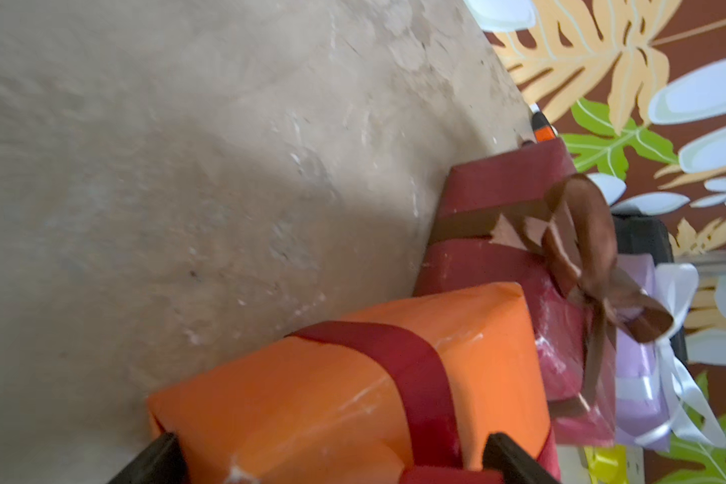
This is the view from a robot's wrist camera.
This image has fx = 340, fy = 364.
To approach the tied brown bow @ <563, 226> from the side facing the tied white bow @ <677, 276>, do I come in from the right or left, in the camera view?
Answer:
right
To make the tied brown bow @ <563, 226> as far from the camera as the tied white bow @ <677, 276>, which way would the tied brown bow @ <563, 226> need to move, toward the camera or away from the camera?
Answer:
away from the camera
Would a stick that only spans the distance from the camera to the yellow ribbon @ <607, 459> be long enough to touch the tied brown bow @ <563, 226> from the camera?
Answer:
yes
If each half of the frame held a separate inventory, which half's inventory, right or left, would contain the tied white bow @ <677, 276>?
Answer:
right
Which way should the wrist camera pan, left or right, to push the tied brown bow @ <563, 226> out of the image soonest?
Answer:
left
